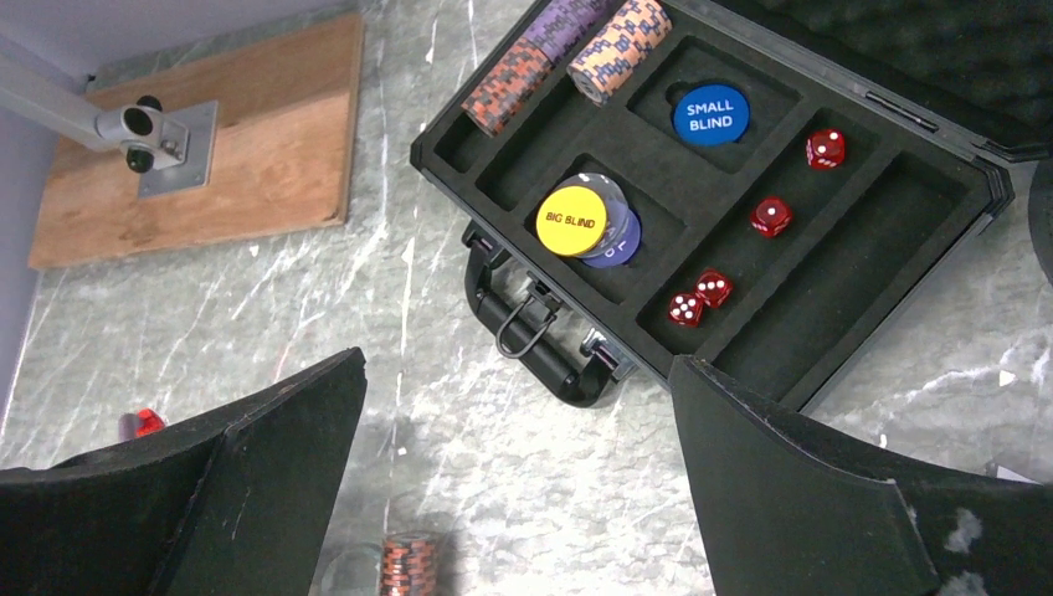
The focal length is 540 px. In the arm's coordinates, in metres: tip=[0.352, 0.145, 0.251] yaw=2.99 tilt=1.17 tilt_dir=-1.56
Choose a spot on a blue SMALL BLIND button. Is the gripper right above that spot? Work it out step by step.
Blue SMALL BLIND button: at (712, 113)
Going straight down, the gripper lands at: (655, 412)
Offset right in the image ≈ 0.056 m
Offset up in the image ≈ 0.195 m
Image right, in the arm's axes = (cos(yaw), sin(yaw)) = (cos(2.99), sin(2.99)) = (-0.989, 0.151)
Image up, in the arm's axes = (-sin(yaw), cos(yaw)) = (-0.151, -0.989)
Move = offset right · image right + offset up · image up = 0.056 · (-0.989, 0.151) + 0.195 · (-0.151, -0.989) = (-0.085, -0.184) m
Target = tip + move = (0.352, 0.145) + (-0.085, -0.184) = (0.267, -0.039) m
Distance to move = √((-0.085)² + (-0.184)²) = 0.203 m
Lined up (within 0.02 m)? 0.203 ≥ 0.02, so no
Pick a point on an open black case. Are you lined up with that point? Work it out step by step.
Open black case: at (913, 205)
Going straight down, the gripper lands at: (655, 412)
Offset right in the image ≈ 0.163 m
Offset up in the image ≈ 0.114 m
Image right, in the arm's axes = (cos(yaw), sin(yaw)) = (cos(2.99), sin(2.99)) = (-0.989, 0.151)
Image up, in the arm's axes = (-sin(yaw), cos(yaw)) = (-0.151, -0.989)
Move = offset right · image right + offset up · image up = 0.163 · (-0.989, 0.151) + 0.114 · (-0.151, -0.989) = (-0.178, -0.088) m
Target = tip + move = (0.352, 0.145) + (-0.178, -0.088) = (0.174, 0.057) m
Distance to move = √((-0.178)² + (-0.088)²) = 0.199 m
Lined up (within 0.02 m)? 0.199 ≥ 0.02, so no
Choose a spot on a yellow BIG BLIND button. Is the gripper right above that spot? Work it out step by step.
Yellow BIG BLIND button: at (568, 219)
Going straight down, the gripper lands at: (655, 412)
Offset right in the image ≈ -0.041 m
Offset up in the image ≈ 0.123 m
Image right, in the arm's axes = (cos(yaw), sin(yaw)) = (cos(2.99), sin(2.99)) = (-0.989, 0.151)
Image up, in the arm's axes = (-sin(yaw), cos(yaw)) = (-0.151, -0.989)
Move = offset right · image right + offset up · image up = -0.041 · (-0.989, 0.151) + 0.123 · (-0.151, -0.989) = (0.022, -0.128) m
Target = tip + move = (0.352, 0.145) + (0.022, -0.128) = (0.374, 0.017) m
Distance to move = √(0.022² + (-0.128)²) = 0.130 m
Lined up (within 0.02 m)? 0.130 ≥ 0.02, so no
